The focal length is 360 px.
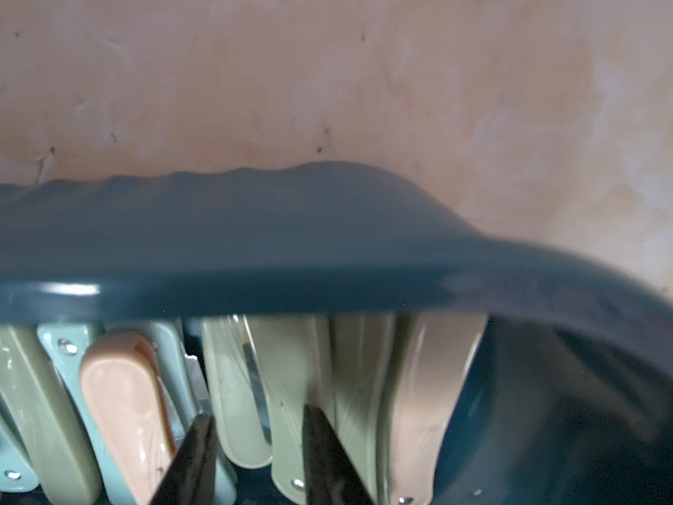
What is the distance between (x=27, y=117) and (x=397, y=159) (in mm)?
99

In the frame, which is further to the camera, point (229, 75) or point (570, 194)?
point (570, 194)

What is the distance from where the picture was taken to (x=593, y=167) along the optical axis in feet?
0.362

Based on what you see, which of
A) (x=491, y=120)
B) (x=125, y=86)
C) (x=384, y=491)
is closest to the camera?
(x=125, y=86)

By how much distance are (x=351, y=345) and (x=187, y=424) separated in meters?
0.063

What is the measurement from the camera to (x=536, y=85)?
9.7cm

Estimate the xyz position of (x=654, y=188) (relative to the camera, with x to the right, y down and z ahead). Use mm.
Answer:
(83, -17, 116)

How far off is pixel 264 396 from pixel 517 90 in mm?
105

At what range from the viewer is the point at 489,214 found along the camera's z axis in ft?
0.370

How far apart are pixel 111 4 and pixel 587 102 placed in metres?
0.117

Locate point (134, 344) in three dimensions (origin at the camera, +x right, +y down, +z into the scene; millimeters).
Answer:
(-58, 25, 93)

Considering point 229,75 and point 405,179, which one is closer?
point 229,75

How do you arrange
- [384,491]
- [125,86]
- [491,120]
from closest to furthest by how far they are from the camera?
[125,86] < [491,120] < [384,491]

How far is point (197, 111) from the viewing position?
0.278ft

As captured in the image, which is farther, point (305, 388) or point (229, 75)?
point (305, 388)

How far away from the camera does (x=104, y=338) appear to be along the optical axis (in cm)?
9.4

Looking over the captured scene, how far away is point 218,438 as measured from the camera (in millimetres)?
120

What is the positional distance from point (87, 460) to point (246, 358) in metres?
0.080

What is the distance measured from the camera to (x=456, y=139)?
0.329 ft

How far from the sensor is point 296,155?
0.095m

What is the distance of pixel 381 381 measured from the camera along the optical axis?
10.7cm

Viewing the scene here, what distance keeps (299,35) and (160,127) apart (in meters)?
0.041

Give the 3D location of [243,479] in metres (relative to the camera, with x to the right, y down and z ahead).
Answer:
(-0.037, 0.082, 0.139)
